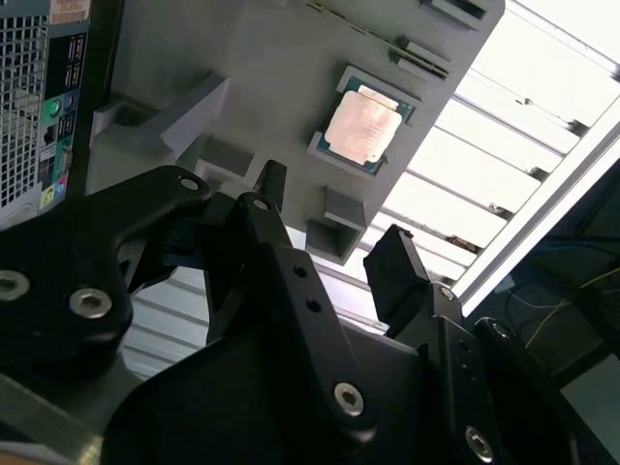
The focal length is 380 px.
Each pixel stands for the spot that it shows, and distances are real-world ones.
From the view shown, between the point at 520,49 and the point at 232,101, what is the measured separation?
197mm

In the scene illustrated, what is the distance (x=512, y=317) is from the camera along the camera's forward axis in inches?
57.09

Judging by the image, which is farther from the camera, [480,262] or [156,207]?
[480,262]

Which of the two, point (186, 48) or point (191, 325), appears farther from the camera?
point (191, 325)

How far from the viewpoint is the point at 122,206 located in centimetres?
8.5

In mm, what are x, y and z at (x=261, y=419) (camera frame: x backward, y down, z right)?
(-61, 31, -8)

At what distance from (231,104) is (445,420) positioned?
0.818 feet

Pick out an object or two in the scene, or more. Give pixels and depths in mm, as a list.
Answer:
- fixture (242, 77): 260 mm
- cpu (363, 128): 260 mm

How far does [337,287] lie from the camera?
36.3 centimetres

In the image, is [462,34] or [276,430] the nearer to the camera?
[276,430]

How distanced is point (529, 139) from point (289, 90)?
0.180 meters

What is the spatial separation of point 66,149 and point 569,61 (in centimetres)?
35.0

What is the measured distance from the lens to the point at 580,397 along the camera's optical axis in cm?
157.1

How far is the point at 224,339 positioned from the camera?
0.242 feet

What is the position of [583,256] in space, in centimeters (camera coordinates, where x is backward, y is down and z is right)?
(-126.2, 8.6, 91.6)

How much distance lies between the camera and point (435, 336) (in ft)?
0.310

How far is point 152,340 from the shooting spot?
414 mm

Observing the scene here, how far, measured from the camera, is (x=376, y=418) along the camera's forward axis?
2.42 inches
